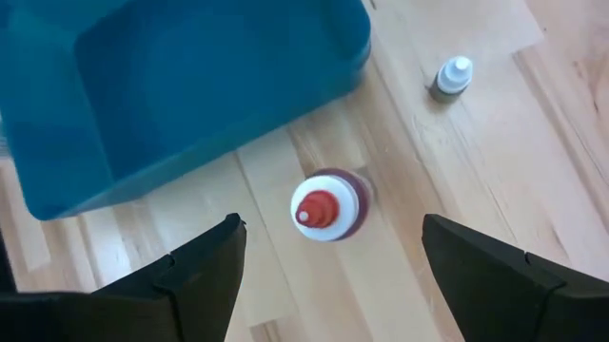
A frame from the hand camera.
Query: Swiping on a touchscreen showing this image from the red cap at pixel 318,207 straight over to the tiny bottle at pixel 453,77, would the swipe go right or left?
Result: Right
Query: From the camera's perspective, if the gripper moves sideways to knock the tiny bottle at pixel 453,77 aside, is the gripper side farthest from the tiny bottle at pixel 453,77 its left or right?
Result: Left
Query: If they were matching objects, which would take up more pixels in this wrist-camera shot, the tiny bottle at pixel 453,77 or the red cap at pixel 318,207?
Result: The red cap
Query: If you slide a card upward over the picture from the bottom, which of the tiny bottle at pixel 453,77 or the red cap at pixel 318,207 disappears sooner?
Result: The red cap
